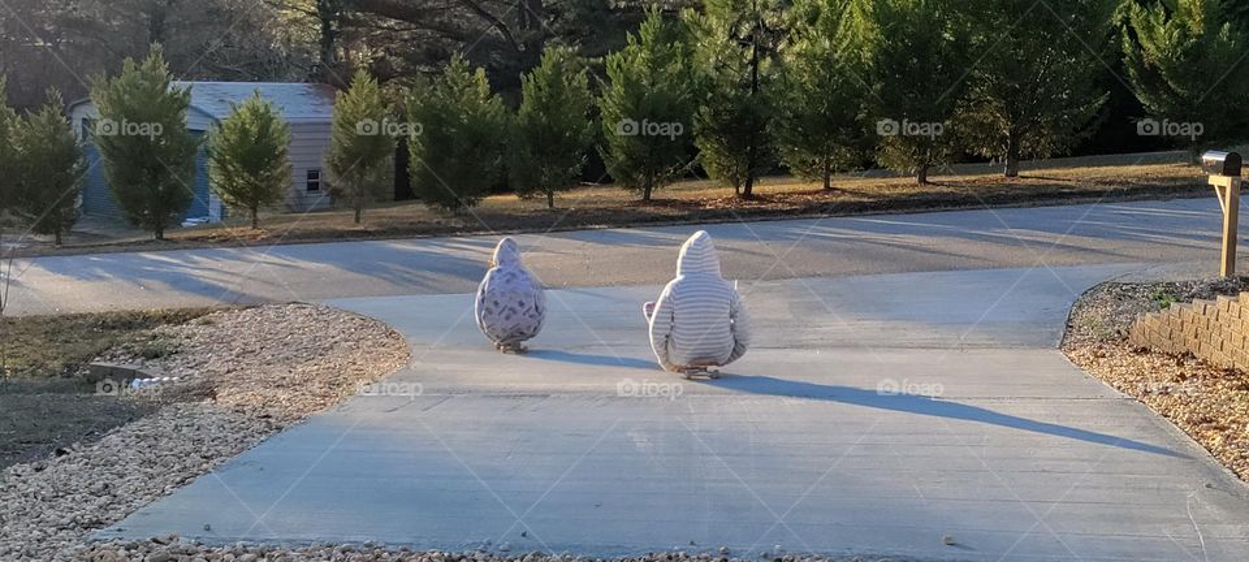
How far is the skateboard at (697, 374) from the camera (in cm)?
919.5
